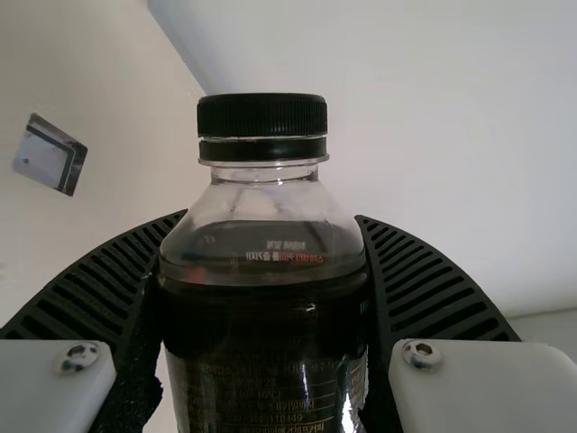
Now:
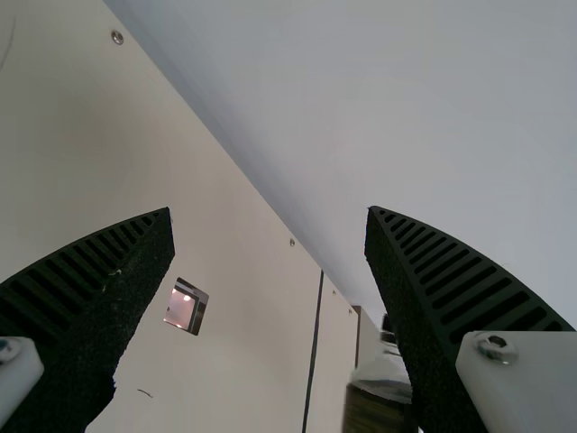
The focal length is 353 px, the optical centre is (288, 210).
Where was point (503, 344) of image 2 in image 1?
on the gripper
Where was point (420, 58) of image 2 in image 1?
out of view
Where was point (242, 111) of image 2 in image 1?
out of view
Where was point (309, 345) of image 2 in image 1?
hidden
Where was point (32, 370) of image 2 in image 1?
on the gripper
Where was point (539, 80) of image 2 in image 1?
out of view
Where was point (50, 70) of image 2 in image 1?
out of view
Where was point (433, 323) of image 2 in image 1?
on the gripper
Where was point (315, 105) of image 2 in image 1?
out of view
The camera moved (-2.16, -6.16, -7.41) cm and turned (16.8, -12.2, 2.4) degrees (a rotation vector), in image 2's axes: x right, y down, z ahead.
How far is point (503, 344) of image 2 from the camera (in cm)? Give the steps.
In image 1: it moves with the camera, so can't triangulate
Depth ≈ 6.8 cm
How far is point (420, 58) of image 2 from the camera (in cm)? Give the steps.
In image 1: out of view, so can't triangulate
Depth ≈ 38.8 cm
